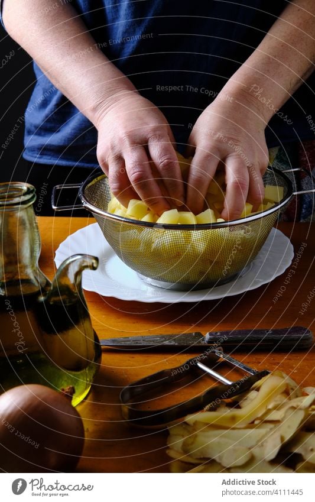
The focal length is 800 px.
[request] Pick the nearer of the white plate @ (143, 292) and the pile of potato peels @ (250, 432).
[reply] pile of potato peels
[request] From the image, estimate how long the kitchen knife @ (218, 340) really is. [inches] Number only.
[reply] 8.5
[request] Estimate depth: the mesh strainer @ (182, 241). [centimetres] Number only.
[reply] 88.2
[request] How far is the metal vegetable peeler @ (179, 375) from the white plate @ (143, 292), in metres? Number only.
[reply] 0.186
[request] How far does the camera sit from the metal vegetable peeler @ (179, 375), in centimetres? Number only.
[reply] 75.6
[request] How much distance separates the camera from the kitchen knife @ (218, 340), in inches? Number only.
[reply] 31.8
